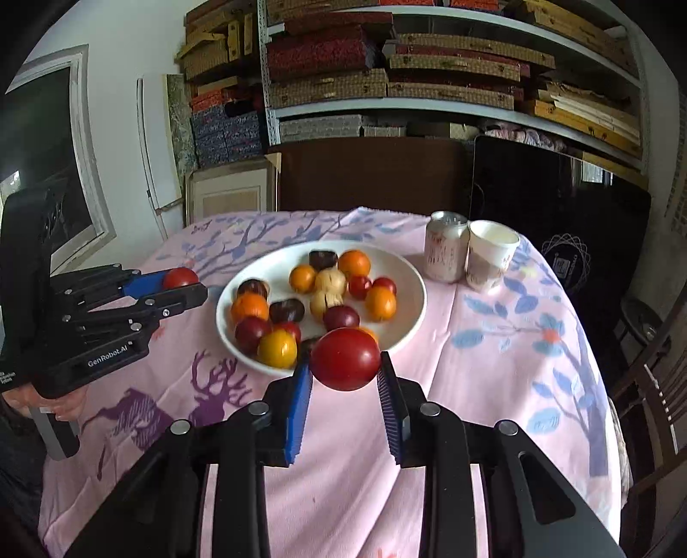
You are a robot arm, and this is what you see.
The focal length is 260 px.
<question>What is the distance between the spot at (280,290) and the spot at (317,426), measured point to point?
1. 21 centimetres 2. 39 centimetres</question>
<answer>1. 21 centimetres</answer>
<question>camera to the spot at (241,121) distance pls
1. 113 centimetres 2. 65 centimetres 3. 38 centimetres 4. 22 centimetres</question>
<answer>1. 113 centimetres</answer>
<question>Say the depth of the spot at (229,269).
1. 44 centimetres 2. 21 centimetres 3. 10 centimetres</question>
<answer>1. 44 centimetres</answer>
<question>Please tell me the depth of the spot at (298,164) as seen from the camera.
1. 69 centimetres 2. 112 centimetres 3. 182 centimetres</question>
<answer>2. 112 centimetres</answer>
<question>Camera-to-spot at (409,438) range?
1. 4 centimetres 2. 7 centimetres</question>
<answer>2. 7 centimetres</answer>
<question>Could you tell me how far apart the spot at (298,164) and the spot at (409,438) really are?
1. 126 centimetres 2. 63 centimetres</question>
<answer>1. 126 centimetres</answer>
